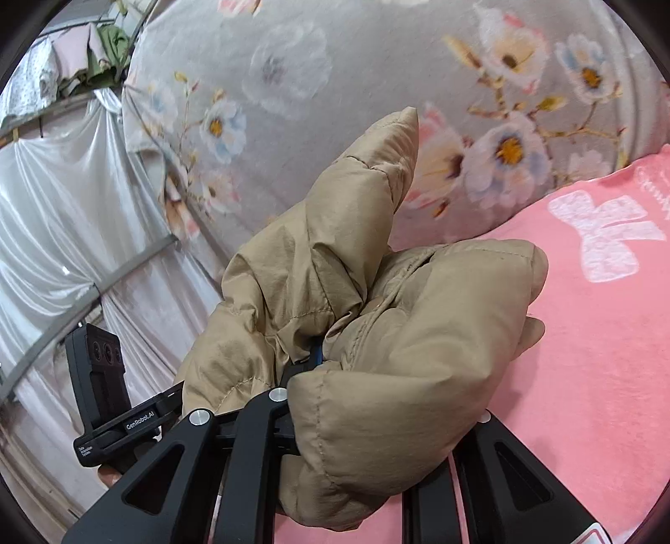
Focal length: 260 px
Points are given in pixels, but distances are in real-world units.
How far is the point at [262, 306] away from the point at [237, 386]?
The distance is about 3.8 cm.
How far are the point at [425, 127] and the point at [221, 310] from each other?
About 44.7 cm apart.
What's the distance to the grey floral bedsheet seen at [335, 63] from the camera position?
The grey floral bedsheet seen at [335, 63] sits about 34.4 cm away.
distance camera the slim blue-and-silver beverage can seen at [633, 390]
This photo doesn't show any slim blue-and-silver beverage can.
